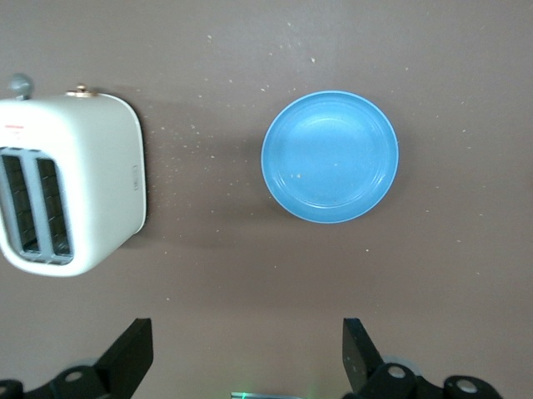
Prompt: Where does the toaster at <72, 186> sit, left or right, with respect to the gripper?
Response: Horizontally, the toaster at <72, 186> is offset from the gripper to the left.

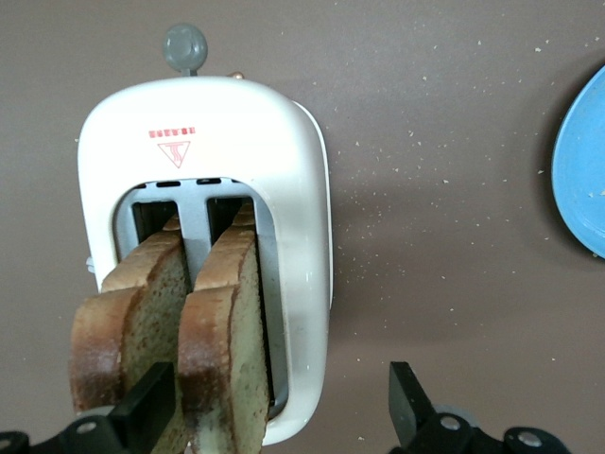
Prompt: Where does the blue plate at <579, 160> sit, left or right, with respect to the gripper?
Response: Horizontally, the blue plate at <579, 160> is offset from the gripper to the right.

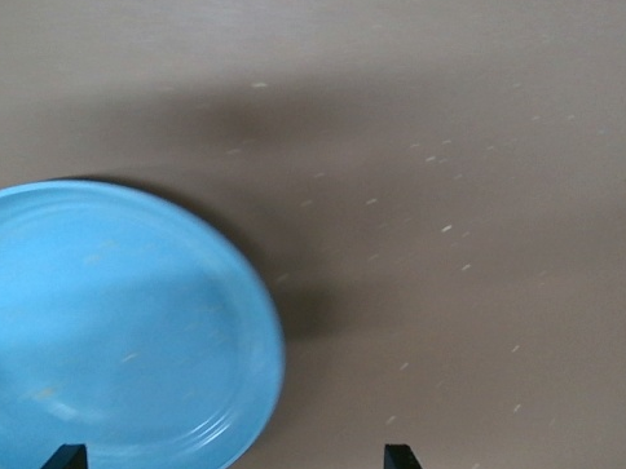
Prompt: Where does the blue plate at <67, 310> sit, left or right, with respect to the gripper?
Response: Horizontally, the blue plate at <67, 310> is offset from the gripper to the left.

